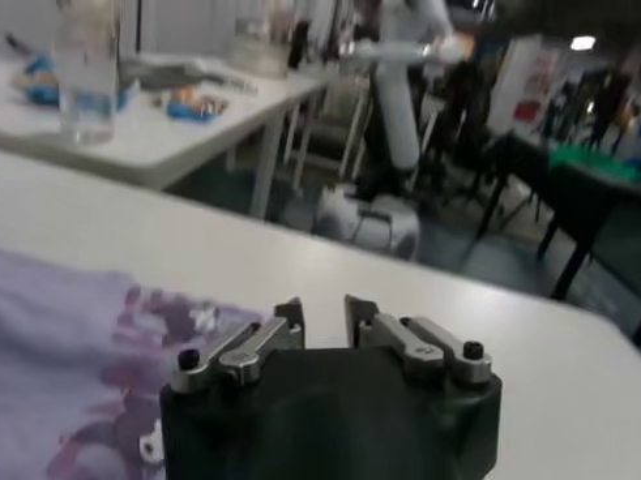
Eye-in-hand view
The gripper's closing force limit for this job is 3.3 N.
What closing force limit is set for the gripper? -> 3.3 N
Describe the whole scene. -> A black and silver gripper points over a white table with a purple patterned cloth lying on its left side. Behind it is another white table with a clear container and some small items on it, next to a white and grey machine. The blurry background looks like a busy indoor workspace, with dark furniture and something green on the right.
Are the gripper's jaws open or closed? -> Slightly open
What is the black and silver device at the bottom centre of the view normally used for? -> Gripping and picking up objects
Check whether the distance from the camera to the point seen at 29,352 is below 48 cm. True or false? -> true
